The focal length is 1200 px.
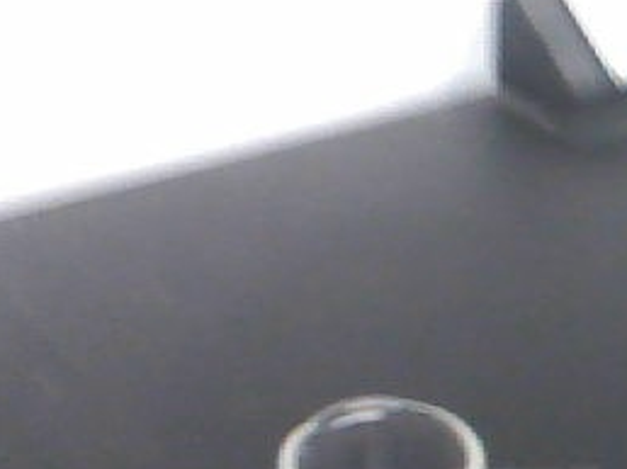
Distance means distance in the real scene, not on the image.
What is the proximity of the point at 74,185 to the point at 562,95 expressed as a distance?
0.301m

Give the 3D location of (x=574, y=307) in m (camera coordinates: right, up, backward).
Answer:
(0.126, -0.035, -0.573)

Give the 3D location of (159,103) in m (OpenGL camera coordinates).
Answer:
(-0.090, 0.076, -0.711)

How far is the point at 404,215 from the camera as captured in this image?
0.663 metres

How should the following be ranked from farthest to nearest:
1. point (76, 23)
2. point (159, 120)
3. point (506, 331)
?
point (159, 120), point (76, 23), point (506, 331)

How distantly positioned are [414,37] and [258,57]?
0.350 ft

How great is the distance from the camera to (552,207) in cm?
65.9

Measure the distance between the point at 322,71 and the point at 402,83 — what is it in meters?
0.060

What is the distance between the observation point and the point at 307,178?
708 mm

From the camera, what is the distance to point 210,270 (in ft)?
2.044

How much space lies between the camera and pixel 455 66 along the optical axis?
790mm

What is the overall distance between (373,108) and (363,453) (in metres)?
0.682

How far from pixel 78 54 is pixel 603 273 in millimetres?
310

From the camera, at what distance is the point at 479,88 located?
31.58 inches

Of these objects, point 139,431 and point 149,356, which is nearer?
point 139,431

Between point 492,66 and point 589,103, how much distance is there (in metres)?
0.089

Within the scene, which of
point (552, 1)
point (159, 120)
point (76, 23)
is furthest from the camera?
point (552, 1)

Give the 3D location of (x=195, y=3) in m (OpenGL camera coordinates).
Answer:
(-0.067, 0.131, -0.693)

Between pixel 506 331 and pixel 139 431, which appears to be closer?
pixel 139 431

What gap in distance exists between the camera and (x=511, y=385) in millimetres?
524

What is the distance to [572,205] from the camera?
66.0 cm

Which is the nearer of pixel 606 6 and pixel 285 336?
pixel 285 336

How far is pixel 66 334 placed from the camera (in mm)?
580
